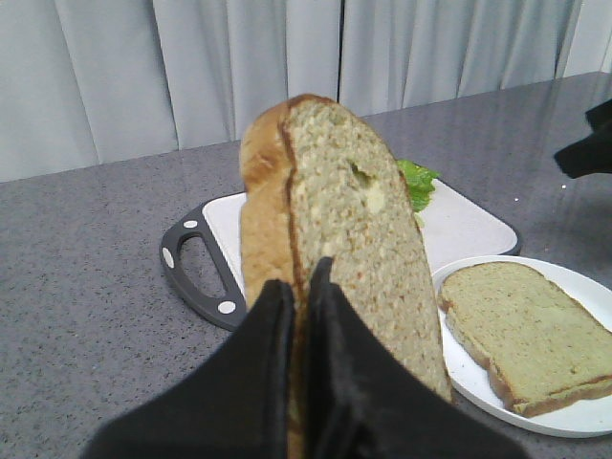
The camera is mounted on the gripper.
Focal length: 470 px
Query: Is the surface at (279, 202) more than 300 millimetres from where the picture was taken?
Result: no
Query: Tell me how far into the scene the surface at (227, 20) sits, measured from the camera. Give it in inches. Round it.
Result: 26 inches
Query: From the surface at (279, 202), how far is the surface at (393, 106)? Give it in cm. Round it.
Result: 79 centimetres
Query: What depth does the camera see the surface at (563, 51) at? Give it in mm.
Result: 997 millimetres
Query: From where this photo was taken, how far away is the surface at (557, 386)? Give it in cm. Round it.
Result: 32 centimetres
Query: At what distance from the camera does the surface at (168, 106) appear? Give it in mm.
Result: 695 millimetres
